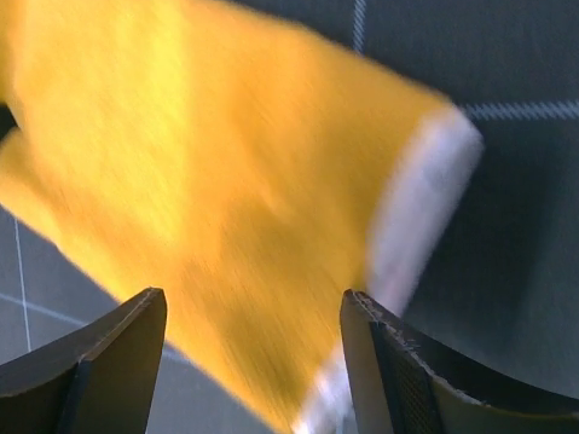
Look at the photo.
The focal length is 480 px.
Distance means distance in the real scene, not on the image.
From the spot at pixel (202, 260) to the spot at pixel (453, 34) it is 11 cm.
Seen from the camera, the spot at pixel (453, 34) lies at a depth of 14 cm.
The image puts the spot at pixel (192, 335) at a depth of 19 cm.
